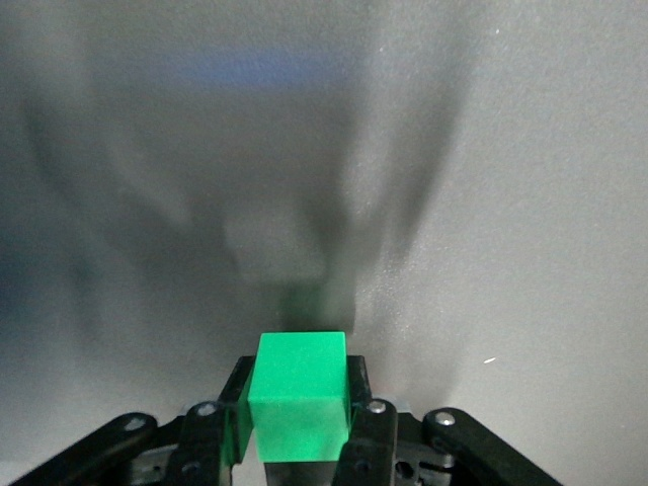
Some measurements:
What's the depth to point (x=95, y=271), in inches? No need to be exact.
6 inches.

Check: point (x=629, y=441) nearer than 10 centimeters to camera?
No.

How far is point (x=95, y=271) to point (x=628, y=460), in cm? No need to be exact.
29 centimeters.

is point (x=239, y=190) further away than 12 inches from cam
No.

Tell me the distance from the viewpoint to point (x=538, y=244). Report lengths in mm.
149 millimeters.

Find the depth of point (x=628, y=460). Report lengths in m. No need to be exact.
0.22 meters.

